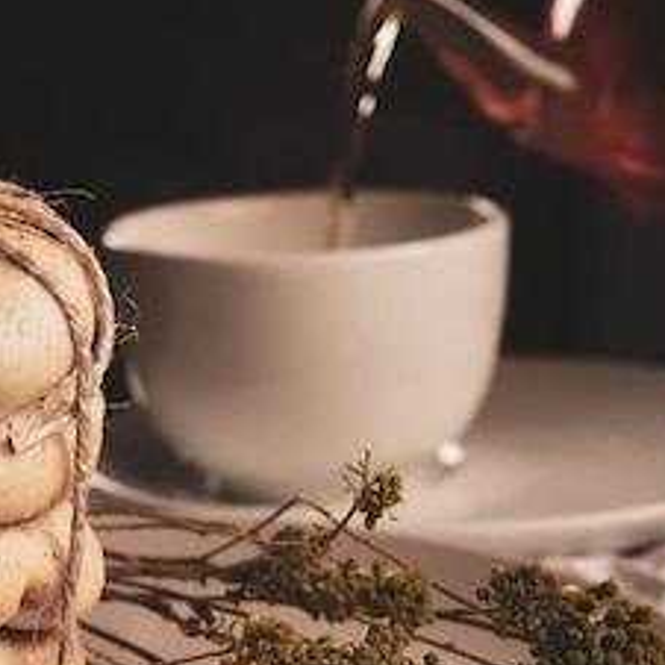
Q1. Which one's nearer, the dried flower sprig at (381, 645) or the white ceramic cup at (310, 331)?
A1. dried flower sprig

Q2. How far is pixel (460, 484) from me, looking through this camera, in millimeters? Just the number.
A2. 870

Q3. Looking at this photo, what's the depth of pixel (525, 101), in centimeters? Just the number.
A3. 89.8

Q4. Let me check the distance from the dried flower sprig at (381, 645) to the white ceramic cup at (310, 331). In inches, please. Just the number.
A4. 8.9

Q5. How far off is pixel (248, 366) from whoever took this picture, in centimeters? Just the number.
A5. 83.8

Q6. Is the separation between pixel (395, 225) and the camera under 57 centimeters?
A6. no

